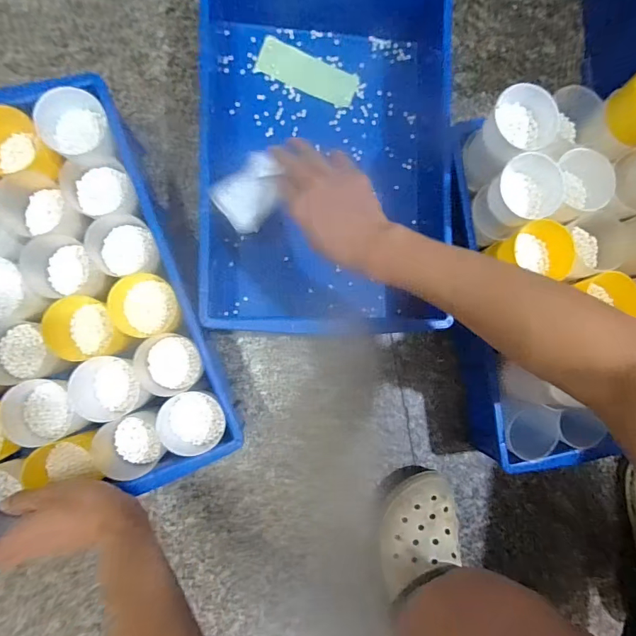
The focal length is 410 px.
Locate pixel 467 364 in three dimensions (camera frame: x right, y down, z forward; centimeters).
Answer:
(20.8, 6.6, 54.7)

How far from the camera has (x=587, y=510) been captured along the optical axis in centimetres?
53.5

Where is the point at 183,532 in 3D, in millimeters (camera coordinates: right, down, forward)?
(-163, 268, 509)

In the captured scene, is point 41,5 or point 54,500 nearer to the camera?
point 54,500

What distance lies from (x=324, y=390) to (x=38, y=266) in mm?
337

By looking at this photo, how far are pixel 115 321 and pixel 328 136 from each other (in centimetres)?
34.3

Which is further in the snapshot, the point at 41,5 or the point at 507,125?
the point at 41,5

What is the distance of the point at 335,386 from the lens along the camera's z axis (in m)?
0.539

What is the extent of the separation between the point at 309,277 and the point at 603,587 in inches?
24.05

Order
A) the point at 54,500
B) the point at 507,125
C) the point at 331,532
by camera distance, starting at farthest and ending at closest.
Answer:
the point at 331,532, the point at 507,125, the point at 54,500

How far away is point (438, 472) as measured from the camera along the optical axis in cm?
54.1

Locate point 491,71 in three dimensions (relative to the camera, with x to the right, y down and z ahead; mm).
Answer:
(247, -343, 581)

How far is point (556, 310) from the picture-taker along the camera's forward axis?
26.3cm

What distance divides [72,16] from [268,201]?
355mm

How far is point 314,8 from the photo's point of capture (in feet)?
1.767

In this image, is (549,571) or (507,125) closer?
(507,125)

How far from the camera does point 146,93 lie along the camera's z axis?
21.30 inches

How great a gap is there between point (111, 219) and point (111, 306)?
8.5 centimetres

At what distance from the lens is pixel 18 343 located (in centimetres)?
43.7

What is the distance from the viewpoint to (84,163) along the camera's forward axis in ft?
1.467

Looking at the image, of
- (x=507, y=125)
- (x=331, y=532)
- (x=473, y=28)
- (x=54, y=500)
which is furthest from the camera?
(x=473, y=28)

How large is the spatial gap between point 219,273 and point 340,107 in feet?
0.881

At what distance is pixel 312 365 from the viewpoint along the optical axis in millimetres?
538
